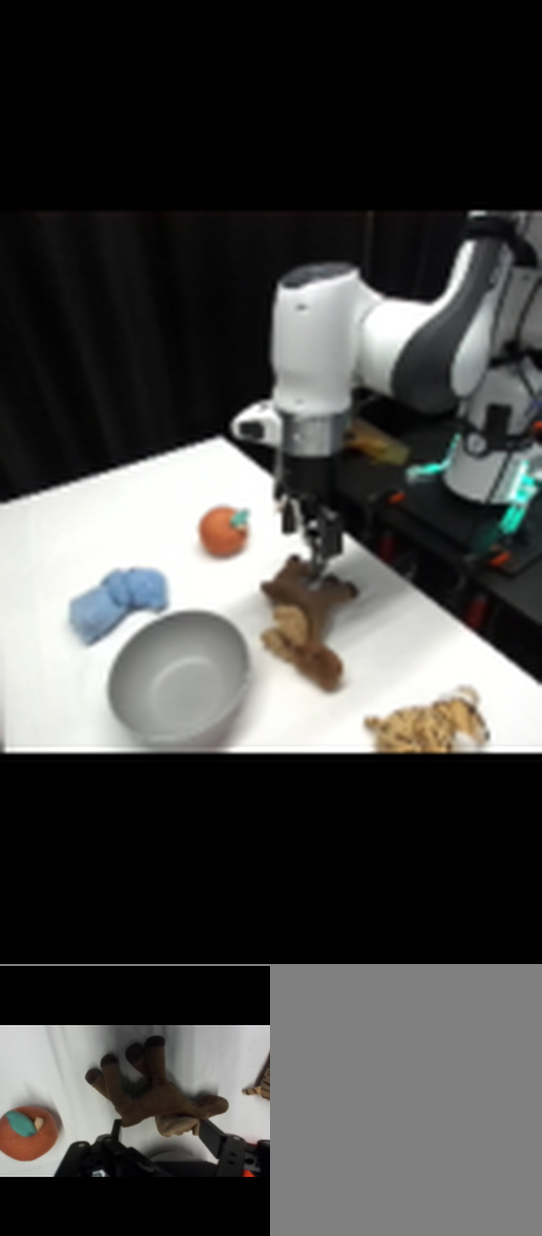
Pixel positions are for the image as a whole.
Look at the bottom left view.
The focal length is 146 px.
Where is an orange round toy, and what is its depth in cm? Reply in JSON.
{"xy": [27, 1134], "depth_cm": 22.6}
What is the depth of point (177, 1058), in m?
0.26
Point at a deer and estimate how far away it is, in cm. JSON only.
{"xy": [157, 1095], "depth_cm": 22.2}
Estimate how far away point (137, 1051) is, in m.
0.23
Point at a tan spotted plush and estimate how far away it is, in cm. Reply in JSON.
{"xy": [260, 1083], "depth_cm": 26.1}
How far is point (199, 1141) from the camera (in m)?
0.32
